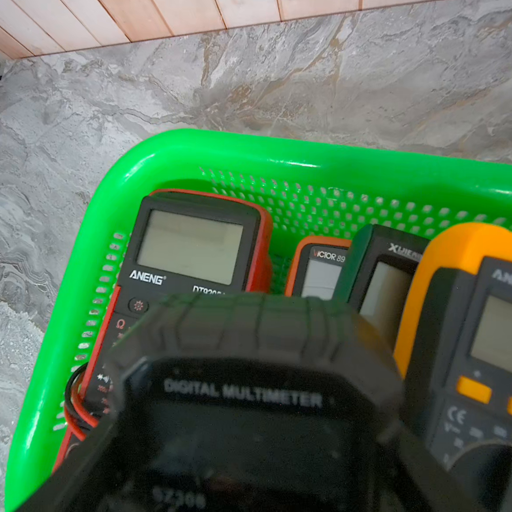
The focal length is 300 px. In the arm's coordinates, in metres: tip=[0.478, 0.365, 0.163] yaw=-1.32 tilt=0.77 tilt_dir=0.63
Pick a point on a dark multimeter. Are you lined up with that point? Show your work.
Dark multimeter: at (321, 251)
Spot straight below the gripper: (316, 360)
Offset right in the image ≈ 0.015 m
Offset up in the image ≈ 0.065 m
Image right, in the arm's axes = (cos(yaw), sin(yaw)) = (cos(-1.32), sin(-1.32)) = (0.248, -0.969)
Image up, in the arm's axes = (-sin(yaw), cos(yaw)) = (0.969, 0.248)
Move = offset right × image right + offset up × image up = 0.015 × (0.248, -0.969) + 0.065 × (0.969, 0.248) = (0.067, 0.002) m
Target = tip + move = (0.478, 0.365) + (0.067, 0.002) = (0.545, 0.367) m
Distance to move = √(0.067² + 0.002²) = 0.067 m
Lined up (within 0.02 m)? 0.067 ≥ 0.02, so no
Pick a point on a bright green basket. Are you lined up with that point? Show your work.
Bright green basket: at (326, 189)
Spot straight below the gripper: (316, 360)
Offset right in the image ≈ 0.022 m
Offset up in the image ≈ 0.091 m
Image right, in the arm's axes = (cos(yaw), sin(yaw)) = (cos(-1.32), sin(-1.32)) = (0.248, -0.969)
Image up, in the arm's axes = (-sin(yaw), cos(yaw)) = (0.969, 0.248)
Move = offset right × image right + offset up × image up = 0.022 × (0.248, -0.969) + 0.091 × (0.969, 0.248) = (0.094, 0.001) m
Target = tip + move = (0.478, 0.365) + (0.094, 0.001) = (0.572, 0.366) m
Distance to move = √(0.094² + 0.001²) = 0.094 m
Lined up (within 0.02 m)? 0.094 ≥ 0.02, so no
